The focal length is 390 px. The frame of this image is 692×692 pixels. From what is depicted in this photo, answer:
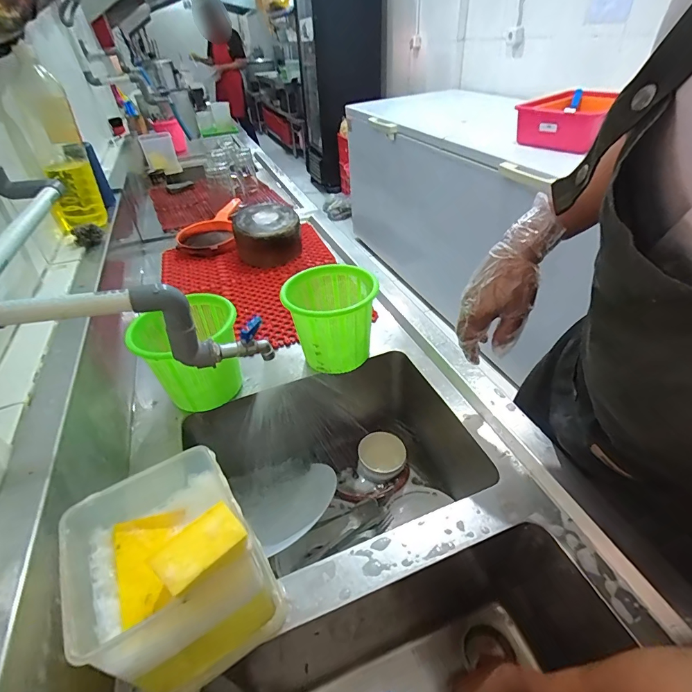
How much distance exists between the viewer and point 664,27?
1.769 meters

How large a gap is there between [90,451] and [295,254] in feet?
2.522

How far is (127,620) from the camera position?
324 mm

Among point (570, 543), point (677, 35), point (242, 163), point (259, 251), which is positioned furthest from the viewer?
point (242, 163)

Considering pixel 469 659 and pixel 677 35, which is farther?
pixel 469 659

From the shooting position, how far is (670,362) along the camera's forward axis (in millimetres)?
226

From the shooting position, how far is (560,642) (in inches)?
29.13

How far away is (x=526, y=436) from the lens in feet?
1.810

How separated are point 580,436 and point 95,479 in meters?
0.570

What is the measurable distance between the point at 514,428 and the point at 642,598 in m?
0.226

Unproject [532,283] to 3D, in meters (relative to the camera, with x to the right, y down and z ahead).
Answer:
(0.215, -0.072, 0.446)

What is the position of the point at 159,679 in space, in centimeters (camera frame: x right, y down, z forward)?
(-16.8, 30.0, 35.0)

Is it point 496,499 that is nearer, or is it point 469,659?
point 496,499

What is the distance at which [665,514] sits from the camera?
0.396 metres

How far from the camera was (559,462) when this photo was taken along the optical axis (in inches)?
20.22

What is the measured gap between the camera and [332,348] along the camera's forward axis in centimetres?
65.0

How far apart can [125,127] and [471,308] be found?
238.2 cm

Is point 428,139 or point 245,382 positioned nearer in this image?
point 245,382

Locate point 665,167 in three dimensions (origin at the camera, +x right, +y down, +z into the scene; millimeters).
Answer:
(187, -104, 227)

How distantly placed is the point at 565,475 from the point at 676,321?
0.339m

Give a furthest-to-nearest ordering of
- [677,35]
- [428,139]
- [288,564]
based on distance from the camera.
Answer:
[428,139]
[288,564]
[677,35]

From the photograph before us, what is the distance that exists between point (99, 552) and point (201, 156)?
7.931 ft

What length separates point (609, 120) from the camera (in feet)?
0.837
